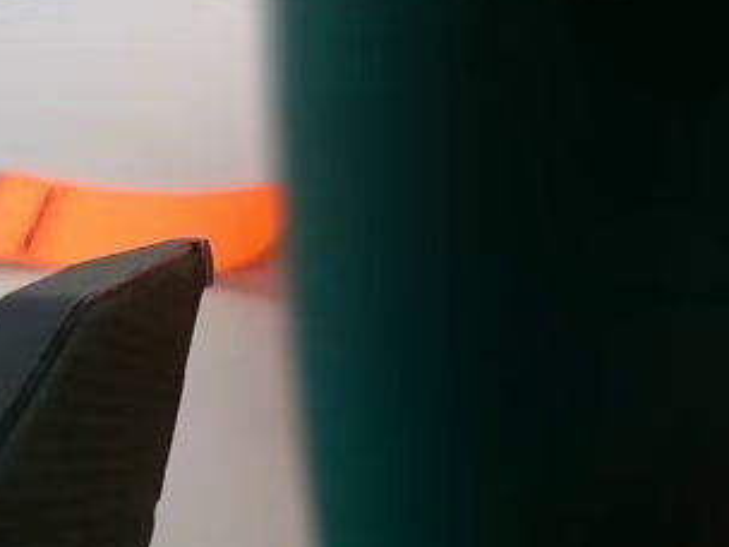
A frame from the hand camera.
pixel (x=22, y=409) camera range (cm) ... 6.4
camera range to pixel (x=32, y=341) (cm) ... 7.1
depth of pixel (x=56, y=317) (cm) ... 7.3
